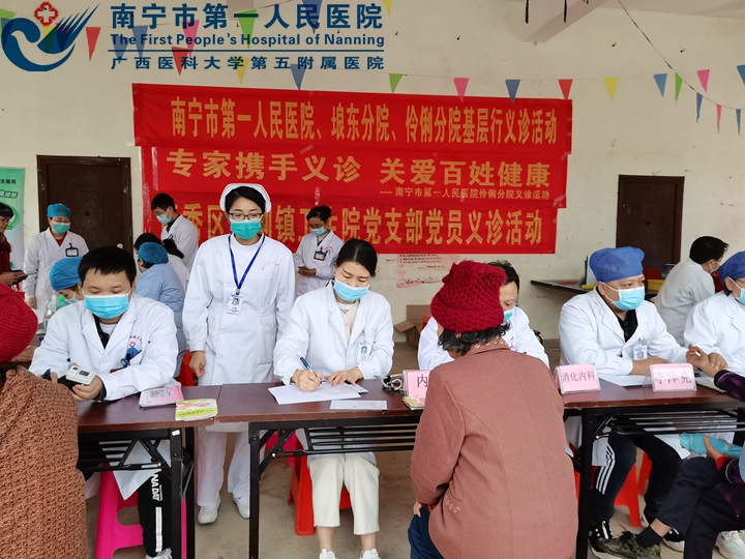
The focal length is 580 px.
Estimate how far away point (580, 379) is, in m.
2.292
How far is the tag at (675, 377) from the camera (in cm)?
241.6
